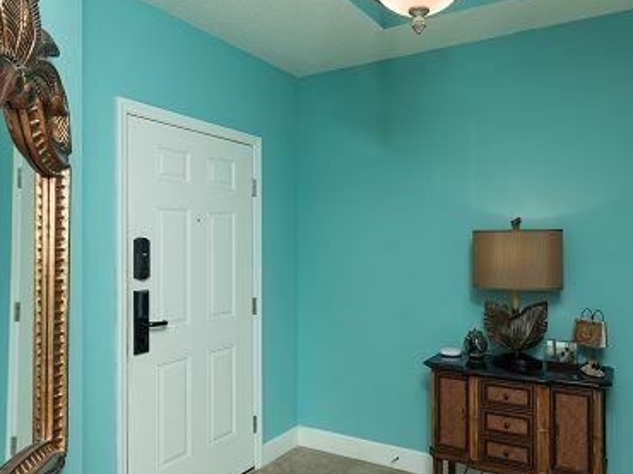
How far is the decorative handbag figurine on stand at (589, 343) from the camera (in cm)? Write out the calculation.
Edges: (590, 309), (590, 376)
True size ≈ 34.0 cm
Apparent size = 376 - 309 = 67 px
Focal length ≈ 510 px
Depth = focal length * true size / apparent size = 510 * 34.0 / 67 = 258.8 cm
